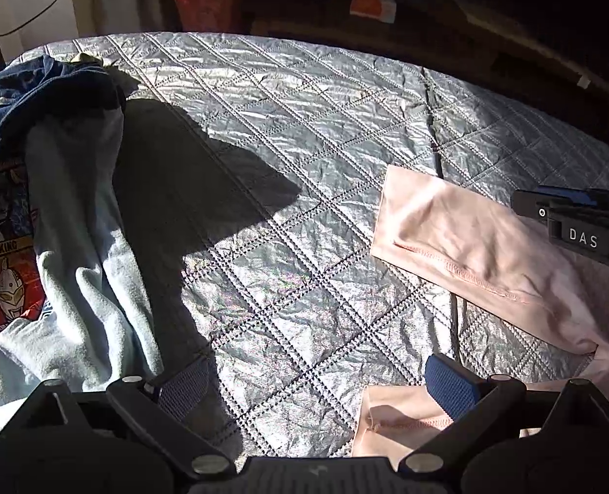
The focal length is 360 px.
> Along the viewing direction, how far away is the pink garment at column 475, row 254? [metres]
around 0.27 m
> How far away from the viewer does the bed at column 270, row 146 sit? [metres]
around 0.33 m
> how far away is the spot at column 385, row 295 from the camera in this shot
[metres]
around 0.26 m
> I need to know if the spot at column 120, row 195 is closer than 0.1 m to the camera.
no
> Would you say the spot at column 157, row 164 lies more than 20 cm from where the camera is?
yes
